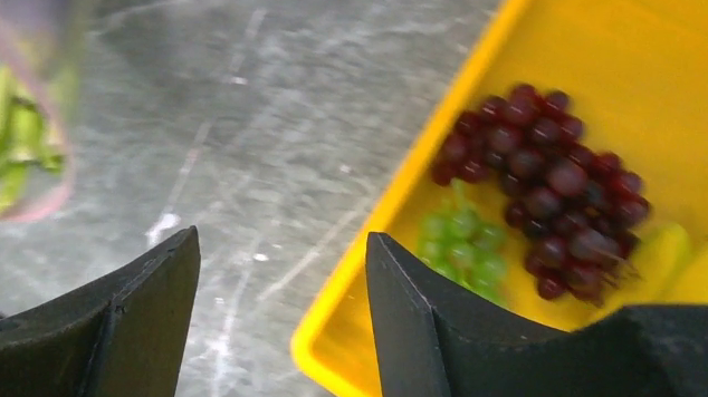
Q: I need the distance between the fingertips and the yellow tray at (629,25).
[A] 52.7 centimetres [B] 36.1 centimetres
A: B
